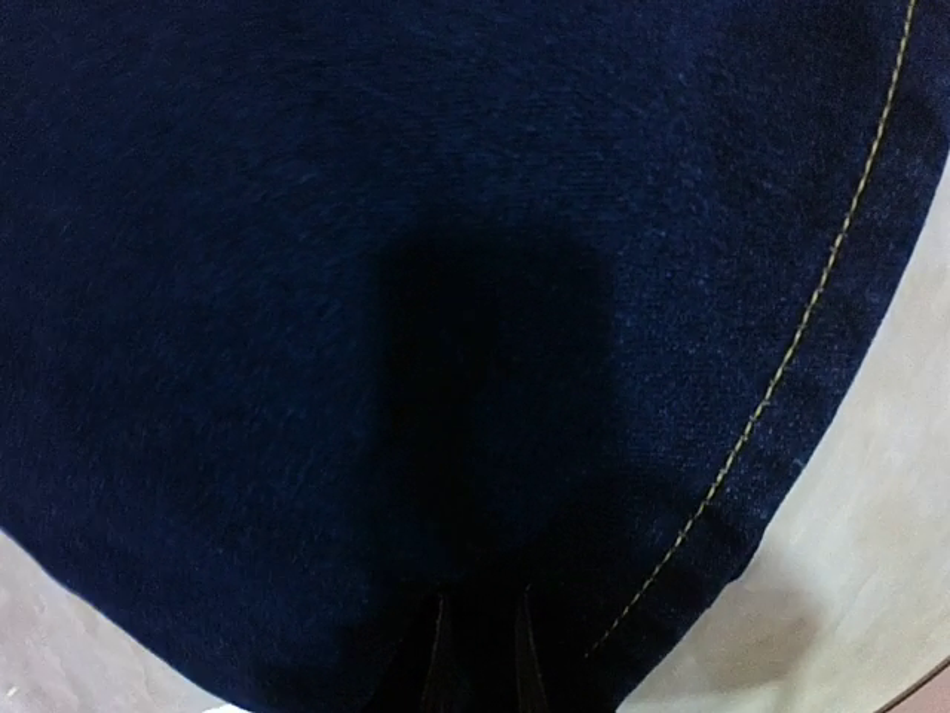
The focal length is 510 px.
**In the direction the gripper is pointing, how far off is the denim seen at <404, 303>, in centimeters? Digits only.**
3.2

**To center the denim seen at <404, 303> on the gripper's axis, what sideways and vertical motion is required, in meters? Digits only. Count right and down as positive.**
[-0.015, -0.054]

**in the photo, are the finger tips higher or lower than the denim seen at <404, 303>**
lower

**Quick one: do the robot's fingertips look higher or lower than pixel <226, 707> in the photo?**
higher

